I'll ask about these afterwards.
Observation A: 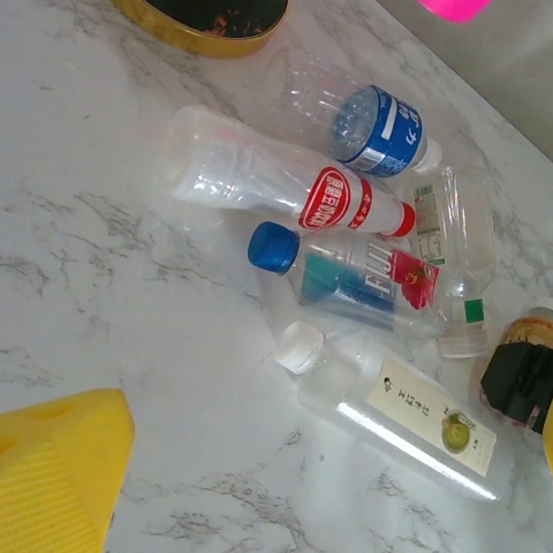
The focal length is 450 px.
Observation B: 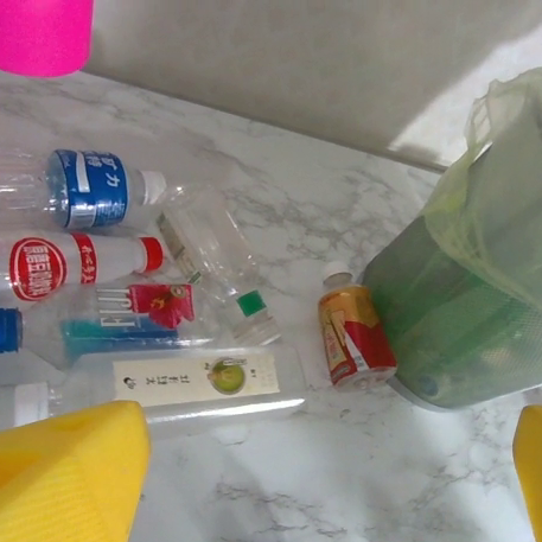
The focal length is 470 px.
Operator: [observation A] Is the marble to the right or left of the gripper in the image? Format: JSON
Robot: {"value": "left"}
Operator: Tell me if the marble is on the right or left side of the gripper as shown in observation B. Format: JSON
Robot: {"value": "right"}
